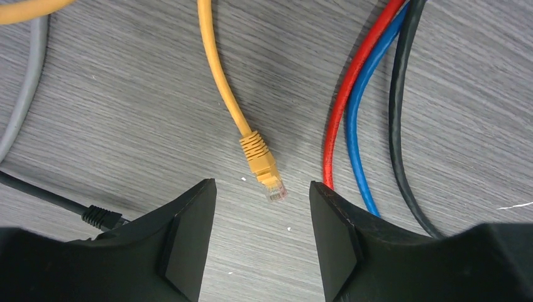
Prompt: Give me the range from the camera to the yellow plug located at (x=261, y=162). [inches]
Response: 6.1 inches

